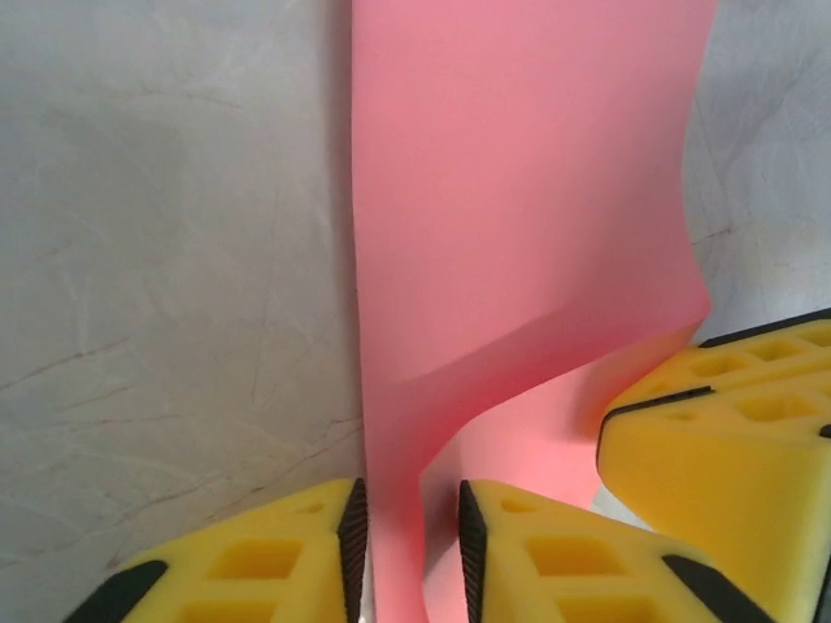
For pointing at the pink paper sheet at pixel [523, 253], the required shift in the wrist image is up.
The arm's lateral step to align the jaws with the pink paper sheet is 0.024 m to the right.
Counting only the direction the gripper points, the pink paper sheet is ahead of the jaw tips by 0.034 m.
